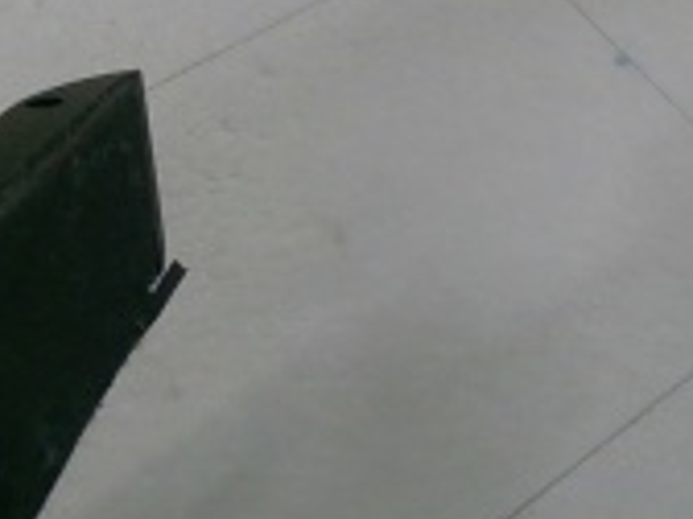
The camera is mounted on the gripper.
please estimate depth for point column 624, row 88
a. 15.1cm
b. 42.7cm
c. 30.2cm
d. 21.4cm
a

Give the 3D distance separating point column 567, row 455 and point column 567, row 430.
0.4cm

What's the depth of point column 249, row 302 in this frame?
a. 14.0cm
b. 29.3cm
a

